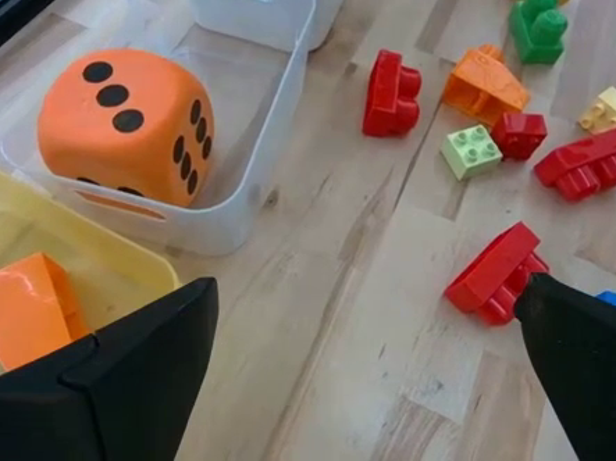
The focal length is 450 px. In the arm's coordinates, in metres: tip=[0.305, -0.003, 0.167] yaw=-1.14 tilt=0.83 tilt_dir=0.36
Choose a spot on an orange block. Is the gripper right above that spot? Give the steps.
Orange block: at (484, 92)
Going straight down, the gripper lands at: (324, 387)
Offset right in the picture ≈ 0.125 m
Offset up in the picture ≈ 0.214 m
Picture right, in the arm's axes = (cos(yaw), sin(yaw)) = (cos(-1.14), sin(-1.14)) = (0.418, -0.909)
Picture up, in the arm's axes = (-sin(yaw), cos(yaw)) = (0.909, 0.418)
Move = offset right × picture right + offset up × picture up = 0.125 × (0.418, -0.909) + 0.214 × (0.909, 0.418) = (0.247, -0.024) m
New position = tip + move = (0.305, -0.003) + (0.247, -0.024) = (0.552, -0.027) m
Distance to move = √(0.247² + (-0.024)²) = 0.248 m
Lined up (within 0.02 m)? 0.248 ≥ 0.02, so no
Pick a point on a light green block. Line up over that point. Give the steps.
Light green block: at (472, 154)
Going straight down, the gripper lands at: (324, 387)
Offset right in the picture ≈ 0.109 m
Offset up in the picture ≈ 0.160 m
Picture right, in the arm's axes = (cos(yaw), sin(yaw)) = (cos(-1.14), sin(-1.14)) = (0.418, -0.909)
Picture up, in the arm's axes = (-sin(yaw), cos(yaw)) = (0.909, 0.418)
Move = offset right × picture right + offset up × picture up = 0.109 × (0.418, -0.909) + 0.160 × (0.909, 0.418) = (0.191, -0.032) m
New position = tip + move = (0.305, -0.003) + (0.191, -0.032) = (0.496, -0.035) m
Distance to move = √(0.191² + (-0.032)²) = 0.194 m
Lined up before the move (within 0.02 m)? 0.194 ≥ 0.02, so no
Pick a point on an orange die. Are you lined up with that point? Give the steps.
Orange die: at (125, 118)
Going straight down, the gripper lands at: (324, 387)
Offset right in the picture ≈ -0.116 m
Offset up in the picture ≈ 0.130 m
Picture right, in the arm's axes = (cos(yaw), sin(yaw)) = (cos(-1.14), sin(-1.14)) = (0.418, -0.909)
Picture up, in the arm's axes = (-sin(yaw), cos(yaw)) = (0.909, 0.418)
Move = offset right × picture right + offset up × picture up = -0.116 × (0.418, -0.909) + 0.130 × (0.909, 0.418) = (0.070, 0.160) m
New position = tip + move = (0.305, -0.003) + (0.070, 0.160) = (0.375, 0.157) m
Distance to move = √(0.070² + 0.160²) = 0.175 m
Lined up (within 0.02 m)? 0.175 ≥ 0.02, so no
